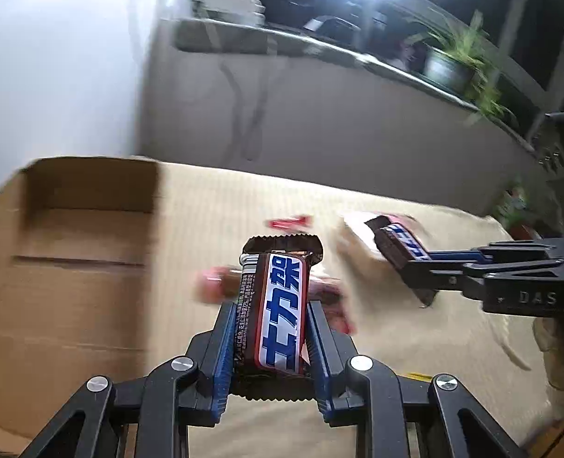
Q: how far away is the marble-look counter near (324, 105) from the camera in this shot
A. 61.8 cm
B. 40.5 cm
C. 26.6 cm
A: A.
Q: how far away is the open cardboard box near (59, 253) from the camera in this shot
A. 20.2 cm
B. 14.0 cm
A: A.
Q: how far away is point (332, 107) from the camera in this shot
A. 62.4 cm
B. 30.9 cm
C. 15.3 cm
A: A.
